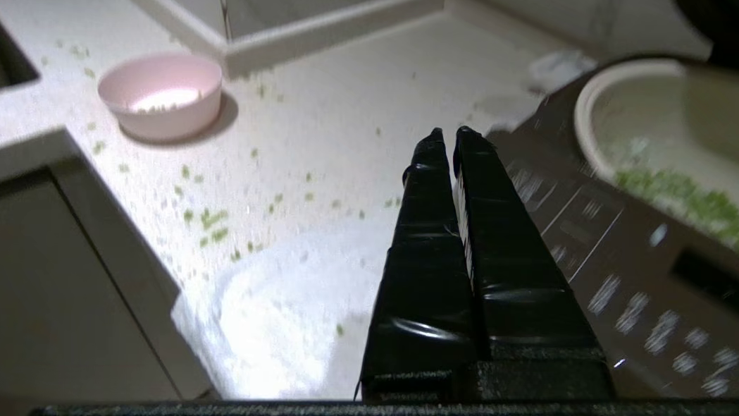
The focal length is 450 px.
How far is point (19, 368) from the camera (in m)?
0.607
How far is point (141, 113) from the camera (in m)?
0.414
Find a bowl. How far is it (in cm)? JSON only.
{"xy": [160, 90], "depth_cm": 49.1}
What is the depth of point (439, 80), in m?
0.528
